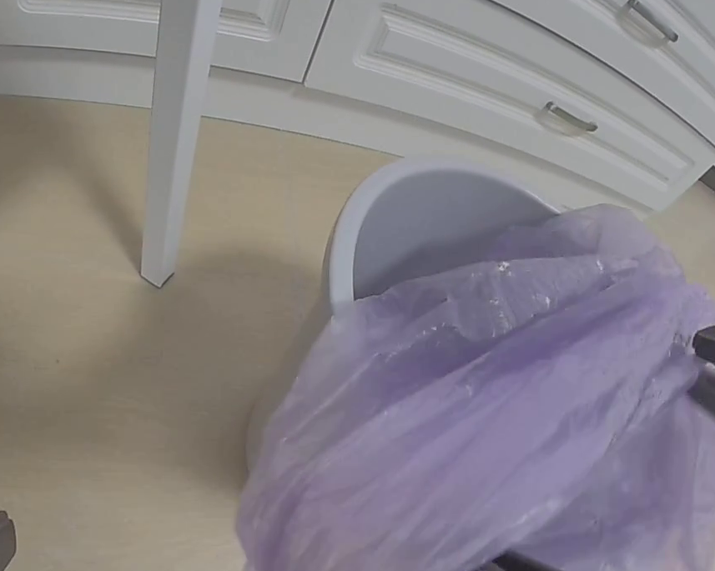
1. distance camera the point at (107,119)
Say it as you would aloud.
Nineteen inches.
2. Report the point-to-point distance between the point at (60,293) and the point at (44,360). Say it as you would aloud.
Three inches.
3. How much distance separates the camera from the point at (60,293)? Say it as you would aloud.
Thirteen inches.
